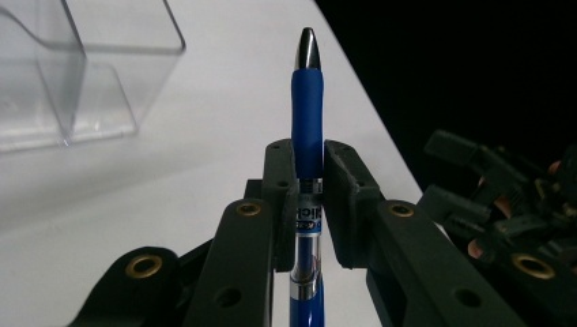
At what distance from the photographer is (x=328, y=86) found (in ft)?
1.244

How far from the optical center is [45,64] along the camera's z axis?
110 millimetres

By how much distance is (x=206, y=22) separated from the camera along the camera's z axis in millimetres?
284

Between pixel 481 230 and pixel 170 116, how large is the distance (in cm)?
23.0

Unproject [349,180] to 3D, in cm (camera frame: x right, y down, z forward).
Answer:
(1.7, 0.5, 8.2)

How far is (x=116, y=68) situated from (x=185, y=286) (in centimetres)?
10.7

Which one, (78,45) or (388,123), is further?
(388,123)

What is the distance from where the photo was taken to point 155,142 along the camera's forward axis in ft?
0.672

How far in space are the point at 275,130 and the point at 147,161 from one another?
0.408ft

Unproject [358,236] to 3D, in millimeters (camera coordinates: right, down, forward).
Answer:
(19, 20, 81)

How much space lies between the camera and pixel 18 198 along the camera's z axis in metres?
0.148

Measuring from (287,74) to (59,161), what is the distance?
0.235m

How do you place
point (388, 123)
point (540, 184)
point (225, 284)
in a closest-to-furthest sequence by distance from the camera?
point (225, 284) → point (540, 184) → point (388, 123)

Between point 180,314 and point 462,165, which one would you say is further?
point 462,165

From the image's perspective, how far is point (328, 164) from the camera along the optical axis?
9.9cm

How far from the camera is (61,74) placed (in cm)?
11.7

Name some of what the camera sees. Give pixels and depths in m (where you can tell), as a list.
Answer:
- pen (308, 108): 0.098 m
- clear box (75, 75)

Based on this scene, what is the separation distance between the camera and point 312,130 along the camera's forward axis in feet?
0.324
